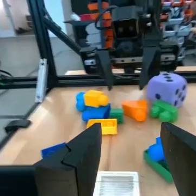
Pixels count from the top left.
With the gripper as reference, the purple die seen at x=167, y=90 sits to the right.
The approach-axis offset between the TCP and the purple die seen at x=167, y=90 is 319 mm.
